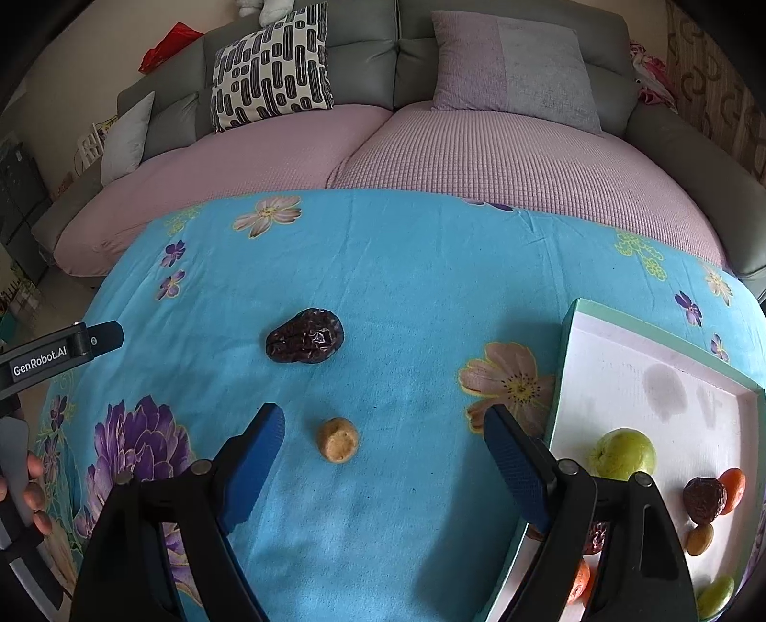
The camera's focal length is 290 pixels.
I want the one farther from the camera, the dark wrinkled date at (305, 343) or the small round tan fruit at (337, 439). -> the dark wrinkled date
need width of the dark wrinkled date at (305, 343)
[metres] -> about 0.037 metres
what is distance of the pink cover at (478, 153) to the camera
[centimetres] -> about 36.1 centimetres
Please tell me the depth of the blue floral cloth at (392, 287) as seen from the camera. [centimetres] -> about 23.3 centimetres
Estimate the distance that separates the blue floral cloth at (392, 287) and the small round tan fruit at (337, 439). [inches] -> about 5.0 inches
